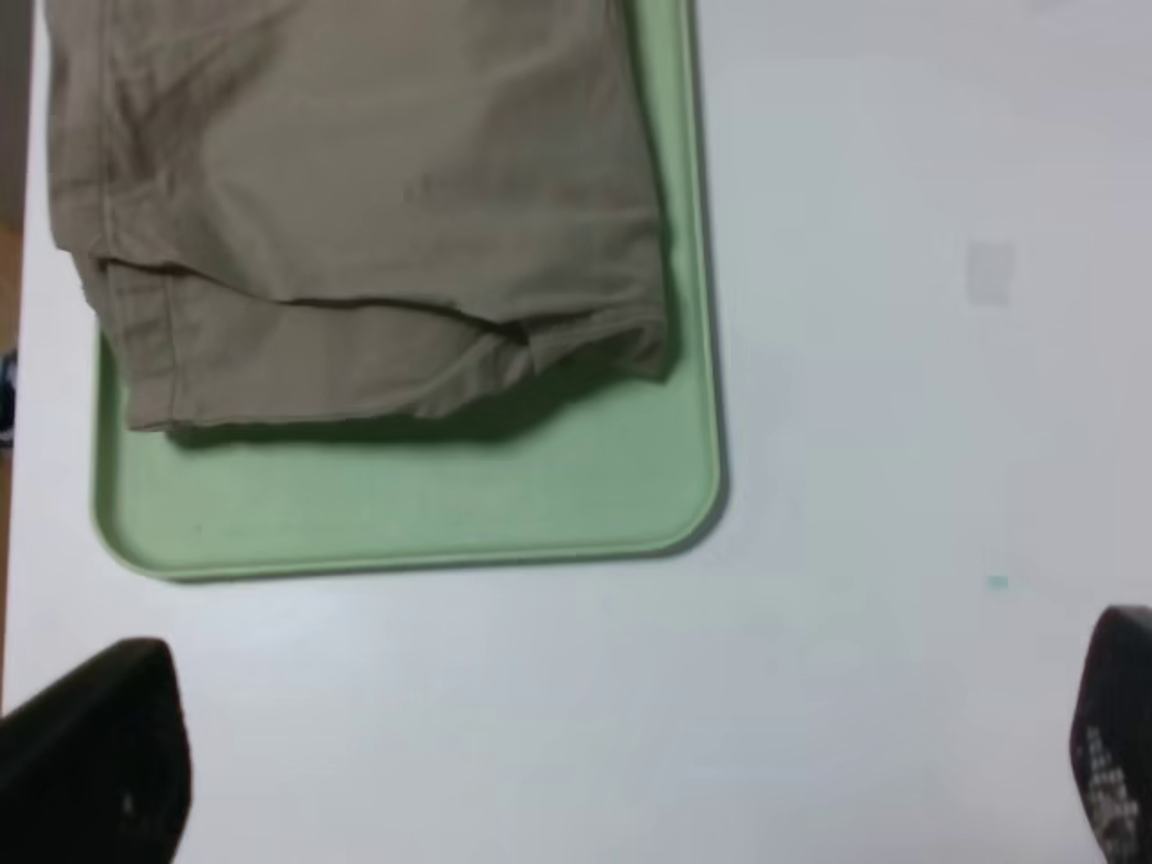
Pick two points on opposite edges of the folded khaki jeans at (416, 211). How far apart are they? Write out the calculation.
Physical span ≈ 23.6 cm
Edges: (51, 215), (657, 209)
Span in the image = sqrt((657 - 51)^2 + (215 - 209)^2) = 606 px
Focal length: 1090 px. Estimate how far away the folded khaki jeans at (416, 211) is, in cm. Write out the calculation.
Depth = focal length * physical span / span in the image = 1090 * 23.6 / 606 = 42.4 cm
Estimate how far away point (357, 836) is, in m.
0.44
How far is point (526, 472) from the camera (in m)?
0.46
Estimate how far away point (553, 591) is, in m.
0.46
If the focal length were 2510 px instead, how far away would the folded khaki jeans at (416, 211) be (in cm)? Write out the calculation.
Depth = focal length * physical span / span in the image = 2510 * 23.6 / 606 = 97.7 cm
